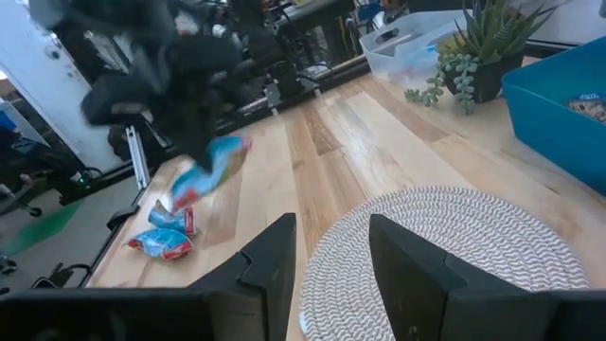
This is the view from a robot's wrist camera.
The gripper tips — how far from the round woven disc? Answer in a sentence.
The Euclidean distance from the gripper fingertips to the round woven disc is 18.6 cm.
